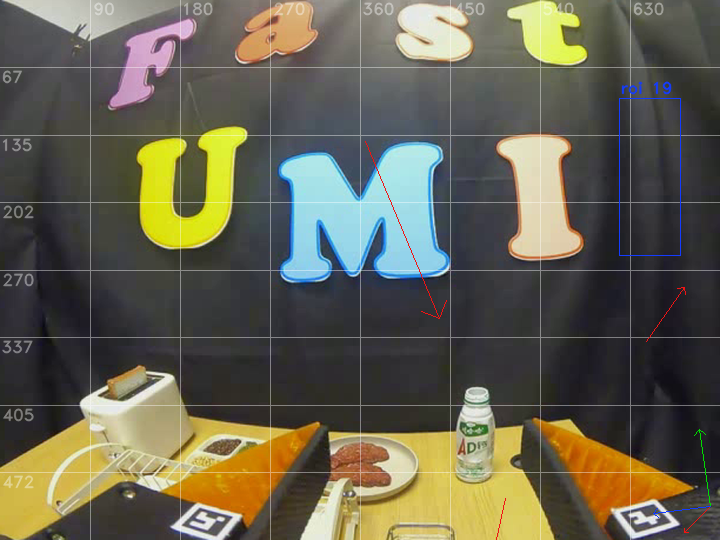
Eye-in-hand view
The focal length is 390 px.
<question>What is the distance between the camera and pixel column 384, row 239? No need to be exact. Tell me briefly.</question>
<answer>30 inches, roughly.</answer>
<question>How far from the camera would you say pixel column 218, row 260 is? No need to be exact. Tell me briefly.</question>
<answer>Close to 32 inches.</answer>
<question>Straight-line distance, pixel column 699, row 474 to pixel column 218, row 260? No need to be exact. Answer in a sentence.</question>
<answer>The distance is about 48 inches.</answer>
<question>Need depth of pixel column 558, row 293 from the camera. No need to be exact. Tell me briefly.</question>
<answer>Around 28 inches.</answer>
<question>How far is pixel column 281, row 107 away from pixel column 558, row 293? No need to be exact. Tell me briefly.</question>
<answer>30 inches</answer>
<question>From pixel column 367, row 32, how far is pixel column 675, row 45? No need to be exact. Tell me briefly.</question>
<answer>About 29 inches, straight-line.</answer>
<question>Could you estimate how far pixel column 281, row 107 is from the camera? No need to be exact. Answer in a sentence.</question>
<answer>That's 31 inches.</answer>
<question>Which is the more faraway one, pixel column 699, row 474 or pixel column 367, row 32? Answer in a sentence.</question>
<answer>That would be pixel column 367, row 32.</answer>
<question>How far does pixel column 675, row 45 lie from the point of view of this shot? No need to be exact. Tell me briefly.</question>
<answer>Roughly 20 inches from the viewpoint.</answer>
